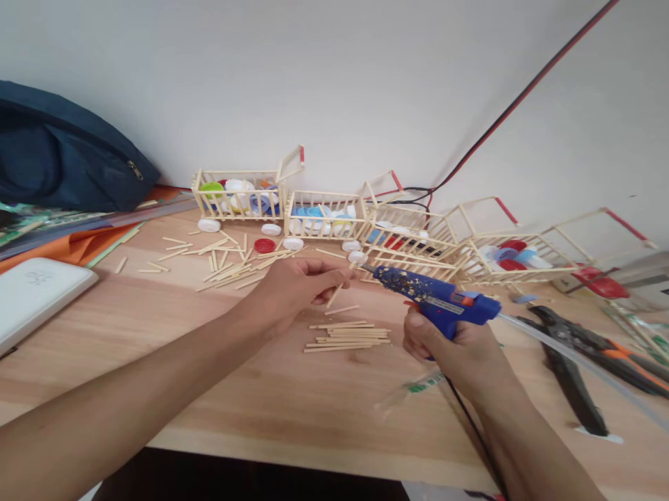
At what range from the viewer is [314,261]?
243mm

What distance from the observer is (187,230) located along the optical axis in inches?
12.66

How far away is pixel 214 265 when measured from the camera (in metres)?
0.290

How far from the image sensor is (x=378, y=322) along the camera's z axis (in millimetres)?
300

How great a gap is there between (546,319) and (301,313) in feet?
1.249

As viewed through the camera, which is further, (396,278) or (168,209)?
(168,209)

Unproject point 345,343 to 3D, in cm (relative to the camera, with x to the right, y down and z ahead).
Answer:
(1.1, 14.6, 26.5)

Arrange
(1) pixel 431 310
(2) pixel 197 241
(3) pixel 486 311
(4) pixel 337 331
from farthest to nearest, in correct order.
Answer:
(2) pixel 197 241 → (4) pixel 337 331 → (1) pixel 431 310 → (3) pixel 486 311

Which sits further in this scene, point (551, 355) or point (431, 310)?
point (551, 355)

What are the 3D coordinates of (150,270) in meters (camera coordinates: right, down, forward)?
(-0.239, 0.034, 0.260)

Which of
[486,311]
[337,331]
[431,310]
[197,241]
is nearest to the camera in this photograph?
[486,311]

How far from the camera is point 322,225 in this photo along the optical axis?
12.72 inches

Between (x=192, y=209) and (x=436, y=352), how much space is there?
0.422m

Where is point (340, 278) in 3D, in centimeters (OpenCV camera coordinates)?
(0.4, 3.8, 23.1)

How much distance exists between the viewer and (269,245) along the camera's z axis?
0.338 metres

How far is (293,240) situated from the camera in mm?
333

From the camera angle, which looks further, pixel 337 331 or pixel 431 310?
pixel 337 331

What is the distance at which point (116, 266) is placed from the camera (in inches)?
9.89

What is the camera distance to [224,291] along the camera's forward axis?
269 millimetres

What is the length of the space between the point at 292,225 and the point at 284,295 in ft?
0.558

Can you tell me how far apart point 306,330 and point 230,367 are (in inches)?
4.32

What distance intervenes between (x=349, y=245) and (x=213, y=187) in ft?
0.771

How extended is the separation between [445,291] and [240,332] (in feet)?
0.569
